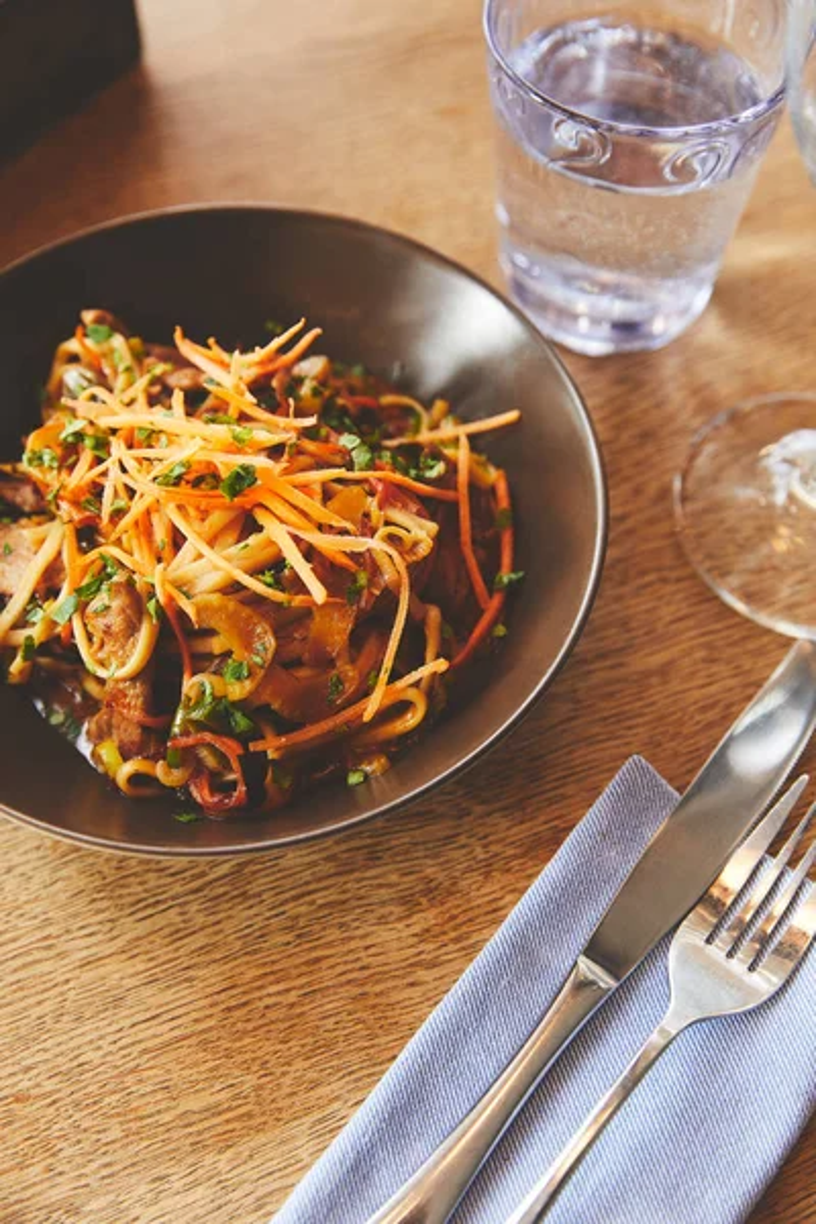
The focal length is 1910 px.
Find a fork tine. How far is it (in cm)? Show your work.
Pixel: (749, 853)
Opposite edges: (706, 919), (804, 774)
Size in pixels = √((804 − 706)² + (919 − 774)²) = 175 px
Real size ≈ 4.6 cm
Depth = focal length × real size ÷ size in pixels = 1910 × 4.6 ÷ 175 = 50.2 cm
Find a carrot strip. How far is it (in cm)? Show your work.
Pixel: (504, 568)
Opposite edges: (462, 666), (504, 474)
Size in pixels = √((504 − 462)² + (666 − 474)²) = 197 px
Real size ≈ 5.5 cm
Depth = focal length × real size ÷ size in pixels = 1910 × 5.5 ÷ 197 = 53.3 cm
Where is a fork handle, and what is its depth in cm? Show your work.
Pixel: (596, 1123)
Opposite edges: (519, 1222), (678, 1016)
Size in pixels = √((678 − 519)² + (1222 − 1016)²) = 260 px
Real size ≈ 6.3 cm
Depth = focal length × real size ÷ size in pixels = 1910 × 6.3 ÷ 260 = 46.3 cm
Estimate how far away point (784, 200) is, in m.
0.67
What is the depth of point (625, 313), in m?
0.61
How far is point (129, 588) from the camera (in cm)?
50.8
